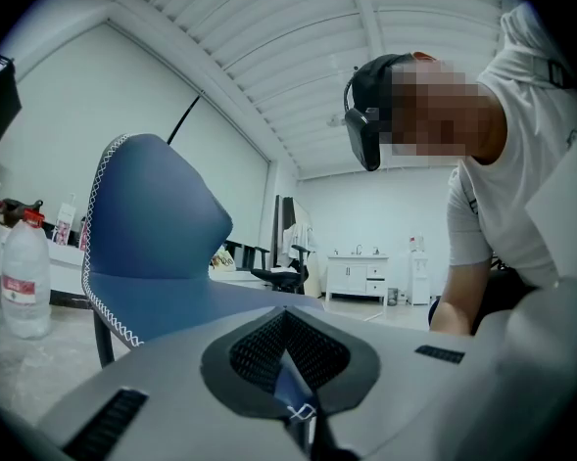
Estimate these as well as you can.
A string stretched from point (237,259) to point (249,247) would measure 0.30 m.
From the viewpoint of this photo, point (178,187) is 0.38 m away.
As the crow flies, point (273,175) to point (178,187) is 2.70 m.
